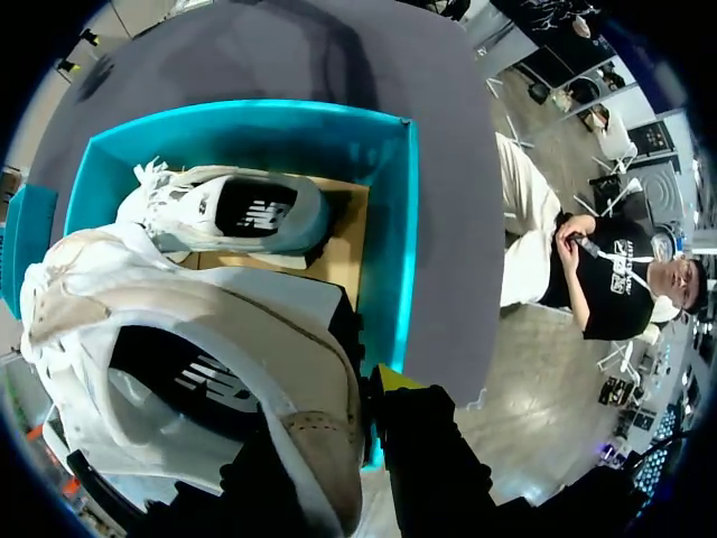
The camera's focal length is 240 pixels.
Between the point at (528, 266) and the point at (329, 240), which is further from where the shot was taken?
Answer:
the point at (528, 266)
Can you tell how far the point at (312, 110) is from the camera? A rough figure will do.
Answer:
~15 centimetres
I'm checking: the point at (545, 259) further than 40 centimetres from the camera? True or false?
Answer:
true
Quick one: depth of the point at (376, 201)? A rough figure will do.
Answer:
~25 centimetres
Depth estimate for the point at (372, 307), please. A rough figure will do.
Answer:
~23 centimetres
